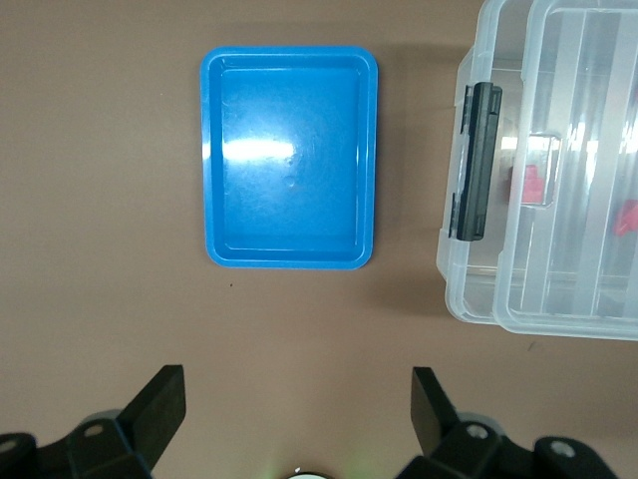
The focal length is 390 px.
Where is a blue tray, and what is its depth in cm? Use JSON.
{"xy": [289, 112], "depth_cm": 60.3}
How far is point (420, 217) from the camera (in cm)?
62.2
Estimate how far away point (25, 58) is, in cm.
60.4
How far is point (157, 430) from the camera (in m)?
0.127
